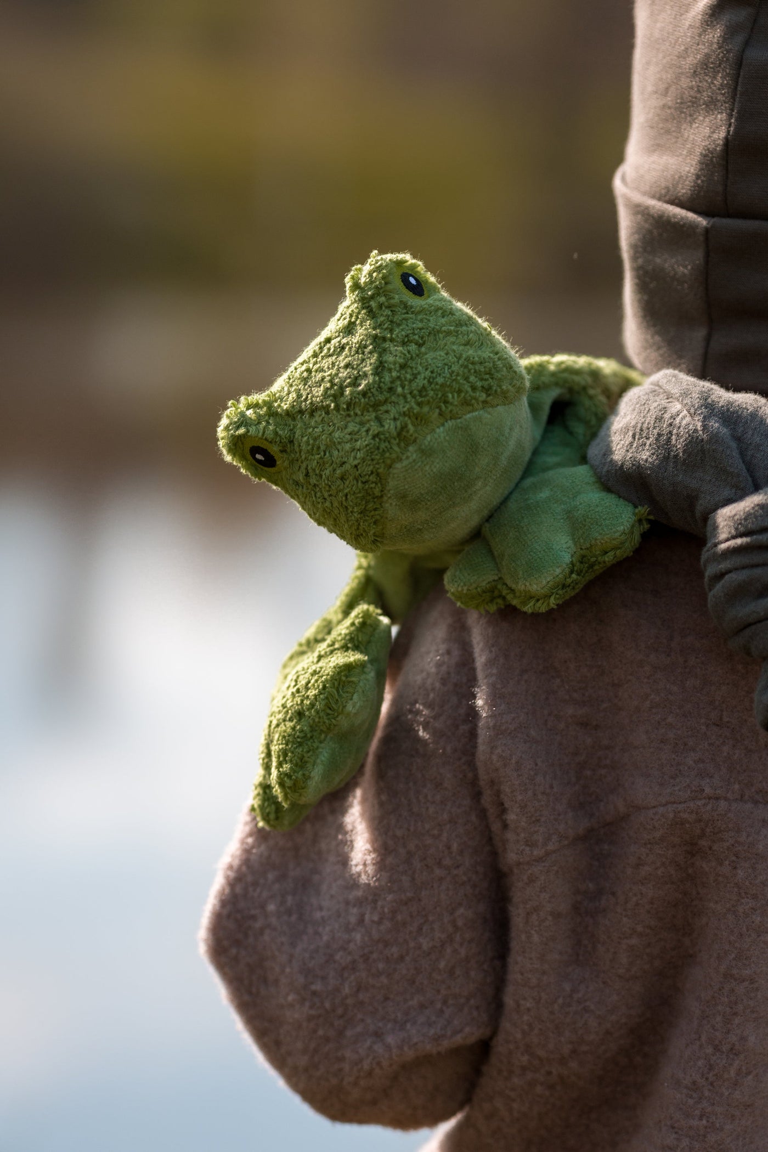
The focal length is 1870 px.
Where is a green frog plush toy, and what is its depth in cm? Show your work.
Location: (417, 497)
Opposite edges: (283, 824), (486, 326)
Size in pixels = sqrt((486 - 283)**2 + (824 - 326)**2) = 538 px
Physical size ~ 20.0 cm
Distance = focal length * physical size / size in pixels = 1870 * 20.0 / 538 = 69.5 cm
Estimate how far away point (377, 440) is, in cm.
67.5
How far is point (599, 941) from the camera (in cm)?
72.8
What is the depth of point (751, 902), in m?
0.70
